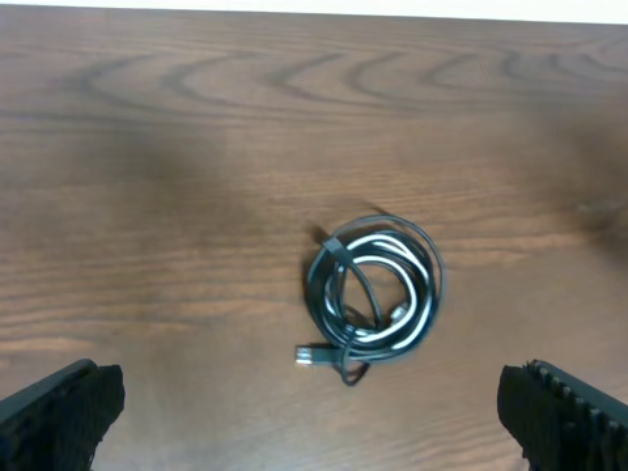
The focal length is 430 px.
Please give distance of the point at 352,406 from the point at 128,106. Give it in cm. approx. 35 centimeters
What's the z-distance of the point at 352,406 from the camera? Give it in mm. approx. 368 millimeters
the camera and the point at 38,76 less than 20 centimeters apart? no
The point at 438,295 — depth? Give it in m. approx. 0.42 meters
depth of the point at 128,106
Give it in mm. approx. 413 millimeters
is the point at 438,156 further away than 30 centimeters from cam yes
